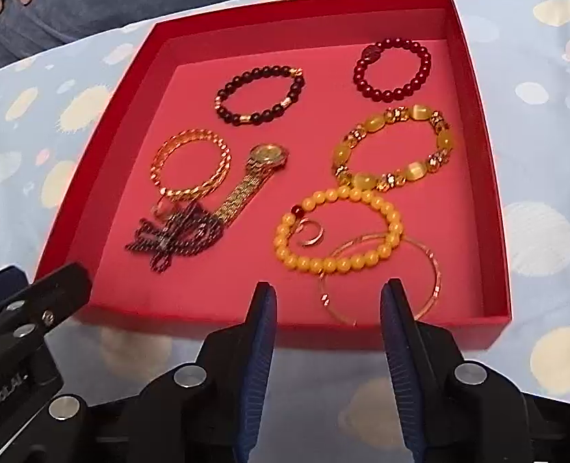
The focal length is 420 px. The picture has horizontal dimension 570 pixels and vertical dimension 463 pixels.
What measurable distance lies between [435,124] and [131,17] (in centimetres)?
80.8

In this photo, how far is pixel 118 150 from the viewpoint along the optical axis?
0.288 m

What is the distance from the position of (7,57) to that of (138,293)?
3.439 feet

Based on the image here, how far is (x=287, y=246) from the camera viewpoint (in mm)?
233

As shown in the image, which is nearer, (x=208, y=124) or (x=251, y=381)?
(x=251, y=381)

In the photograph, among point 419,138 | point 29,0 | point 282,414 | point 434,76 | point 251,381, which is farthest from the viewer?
point 29,0

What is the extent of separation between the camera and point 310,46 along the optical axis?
31.8cm

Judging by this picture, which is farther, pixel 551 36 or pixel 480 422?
pixel 551 36

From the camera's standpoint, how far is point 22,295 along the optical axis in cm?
12.7

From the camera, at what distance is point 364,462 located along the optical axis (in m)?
0.171

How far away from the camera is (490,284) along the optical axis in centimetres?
17.6

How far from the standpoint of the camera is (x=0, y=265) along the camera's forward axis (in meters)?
0.296

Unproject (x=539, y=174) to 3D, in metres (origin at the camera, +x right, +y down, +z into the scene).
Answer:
(0.148, -0.031, 0.215)

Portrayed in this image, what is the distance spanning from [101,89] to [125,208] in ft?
0.558

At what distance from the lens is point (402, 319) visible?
0.099 m

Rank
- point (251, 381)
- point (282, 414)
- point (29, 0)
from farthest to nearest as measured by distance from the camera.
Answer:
point (29, 0)
point (282, 414)
point (251, 381)

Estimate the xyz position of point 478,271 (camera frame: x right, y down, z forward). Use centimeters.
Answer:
(9.7, 2.2, 19.9)

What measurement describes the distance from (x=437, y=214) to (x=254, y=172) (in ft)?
0.368

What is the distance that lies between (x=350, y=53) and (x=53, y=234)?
24.7 cm

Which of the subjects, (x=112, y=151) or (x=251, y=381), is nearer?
(x=251, y=381)

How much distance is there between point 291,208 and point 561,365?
0.171 m

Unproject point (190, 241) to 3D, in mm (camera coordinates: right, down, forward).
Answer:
(-57, 7, 251)

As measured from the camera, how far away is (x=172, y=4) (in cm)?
77.0
